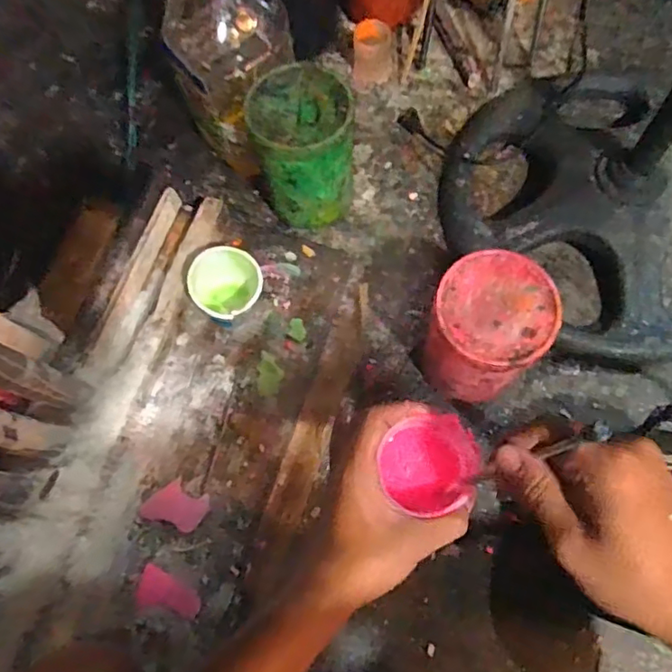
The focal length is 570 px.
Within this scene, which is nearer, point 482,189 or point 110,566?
point 110,566

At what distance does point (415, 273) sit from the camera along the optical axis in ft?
2.748

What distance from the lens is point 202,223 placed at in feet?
2.629

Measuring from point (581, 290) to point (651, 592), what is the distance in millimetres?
590

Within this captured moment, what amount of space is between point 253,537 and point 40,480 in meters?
0.251

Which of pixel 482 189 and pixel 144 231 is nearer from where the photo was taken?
pixel 144 231

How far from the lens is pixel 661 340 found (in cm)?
74.9

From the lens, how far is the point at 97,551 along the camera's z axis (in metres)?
0.689

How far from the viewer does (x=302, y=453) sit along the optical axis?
74.4 cm

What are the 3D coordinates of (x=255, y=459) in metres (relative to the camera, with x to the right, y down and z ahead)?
(-0.102, 0.157, 0.720)

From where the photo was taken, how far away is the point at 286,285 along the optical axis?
0.808 meters

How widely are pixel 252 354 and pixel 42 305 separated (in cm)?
32.7

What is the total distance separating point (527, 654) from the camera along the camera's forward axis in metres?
0.647

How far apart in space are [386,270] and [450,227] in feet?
0.372

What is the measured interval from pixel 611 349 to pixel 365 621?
47.7cm

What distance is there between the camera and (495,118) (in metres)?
0.899

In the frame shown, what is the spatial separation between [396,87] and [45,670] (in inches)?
37.72

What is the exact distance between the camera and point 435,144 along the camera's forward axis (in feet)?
2.952

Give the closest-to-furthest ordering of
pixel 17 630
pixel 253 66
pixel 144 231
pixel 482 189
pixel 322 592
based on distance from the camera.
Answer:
pixel 322 592 → pixel 17 630 → pixel 253 66 → pixel 144 231 → pixel 482 189

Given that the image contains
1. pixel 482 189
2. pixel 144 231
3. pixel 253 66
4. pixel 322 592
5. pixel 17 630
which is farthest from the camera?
pixel 482 189

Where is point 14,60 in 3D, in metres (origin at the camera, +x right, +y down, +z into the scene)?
(-0.569, -0.489, 1.047)

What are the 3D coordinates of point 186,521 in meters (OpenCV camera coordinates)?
(-0.183, 0.228, 0.695)

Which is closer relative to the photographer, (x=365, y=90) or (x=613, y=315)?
(x=613, y=315)
